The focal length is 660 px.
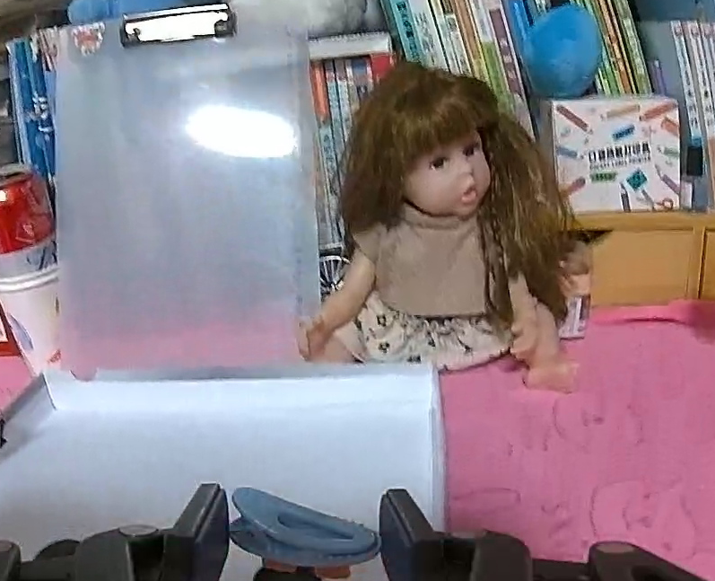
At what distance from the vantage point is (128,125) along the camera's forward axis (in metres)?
0.541

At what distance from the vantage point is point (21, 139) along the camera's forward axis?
0.556 m

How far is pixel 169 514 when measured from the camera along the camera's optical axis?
35.9cm

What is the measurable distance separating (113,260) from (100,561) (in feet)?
1.623

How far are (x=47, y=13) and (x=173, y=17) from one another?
0.143 m

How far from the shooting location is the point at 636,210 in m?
0.556

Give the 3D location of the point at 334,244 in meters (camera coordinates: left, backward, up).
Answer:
(0.019, -0.560, 0.038)

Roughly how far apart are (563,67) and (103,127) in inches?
15.44

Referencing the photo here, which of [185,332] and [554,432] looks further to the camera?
[185,332]

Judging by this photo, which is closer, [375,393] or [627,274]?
[375,393]

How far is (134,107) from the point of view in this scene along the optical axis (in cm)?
54.1

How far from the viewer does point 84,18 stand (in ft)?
1.809

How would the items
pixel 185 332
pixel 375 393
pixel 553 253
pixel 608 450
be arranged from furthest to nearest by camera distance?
pixel 185 332 > pixel 553 253 > pixel 375 393 > pixel 608 450

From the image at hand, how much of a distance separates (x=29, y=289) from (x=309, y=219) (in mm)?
244

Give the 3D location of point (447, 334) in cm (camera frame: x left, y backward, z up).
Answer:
(-7.1, -52.7, -3.4)

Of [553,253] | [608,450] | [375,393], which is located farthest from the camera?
[553,253]

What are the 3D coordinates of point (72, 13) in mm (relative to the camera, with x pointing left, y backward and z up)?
(263, -555, 268)

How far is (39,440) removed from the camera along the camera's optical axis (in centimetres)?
43.7

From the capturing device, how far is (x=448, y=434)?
0.428 meters

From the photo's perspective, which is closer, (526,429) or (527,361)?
(526,429)

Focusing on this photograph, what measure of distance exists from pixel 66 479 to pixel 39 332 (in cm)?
18.9

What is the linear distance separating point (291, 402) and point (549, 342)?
0.193 m

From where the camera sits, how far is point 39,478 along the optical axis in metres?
0.395
